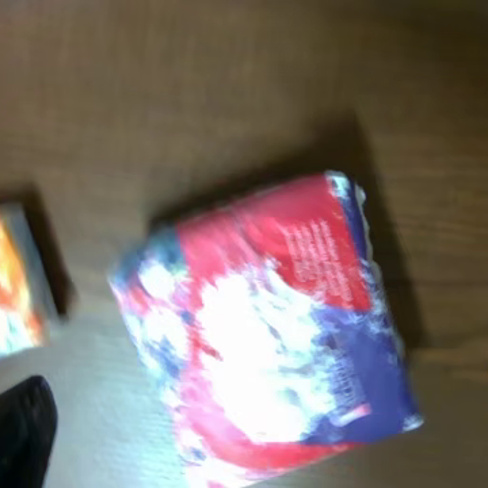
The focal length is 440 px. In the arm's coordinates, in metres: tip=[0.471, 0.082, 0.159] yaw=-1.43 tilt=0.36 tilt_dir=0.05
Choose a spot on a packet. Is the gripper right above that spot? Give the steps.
Packet: pixel (247, 286)
Where the gripper would land: (256, 302)
Offset right in the image ≈ -0.004 m
Offset up in the image ≈ 0.008 m
Image right, in the arm's axes = (cos(yaw), sin(yaw)) = (cos(-1.43), sin(-1.43)) = (0.140, -0.990)
Image up, in the arm's axes = (-sin(yaw), cos(yaw)) = (0.990, 0.140)
Move = offset right × image right + offset up × image up = -0.004 × (0.140, -0.990) + 0.008 × (0.990, 0.140) = (0.007, 0.005) m
New position = tip + move = (0.471, 0.082) + (0.007, 0.005) = (0.478, 0.087) m
Distance to move = √(0.007² + 0.005²) = 0.009 m
Lined up (within 0.02 m)? 0.009 < 0.02, so yes
